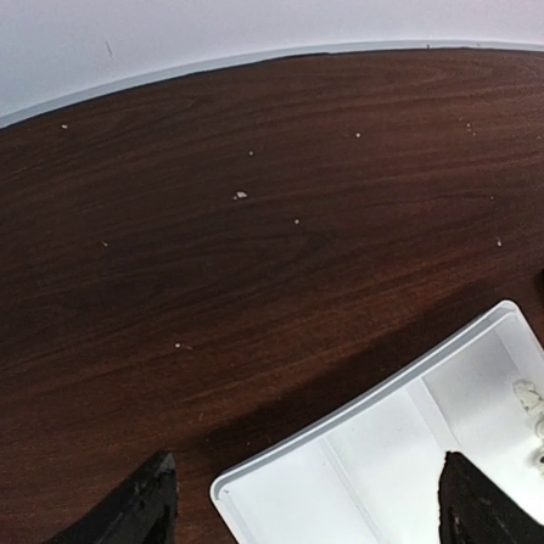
Query: Compute the lateral displacement of the white plastic tray seen at [352, 480] from the center of the fingertips. Report lengths in millimetres.
Result: 32 millimeters to the right
Query: What's the remaining forward stroke to the white plastic tray seen at [352, 480], in millimetres?
Result: 119 millimeters
